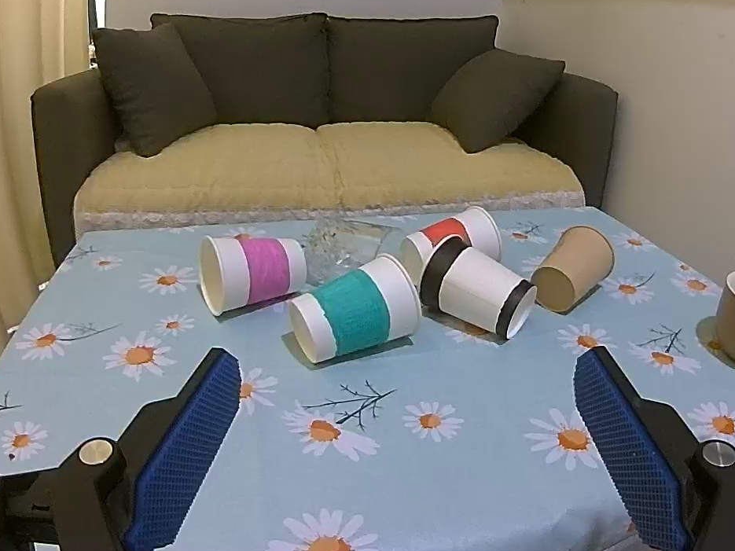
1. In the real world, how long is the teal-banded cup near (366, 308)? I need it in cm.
10.1 cm.
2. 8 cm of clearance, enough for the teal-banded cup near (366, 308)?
Yes.
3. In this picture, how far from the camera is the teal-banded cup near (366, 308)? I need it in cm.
36.5 cm.
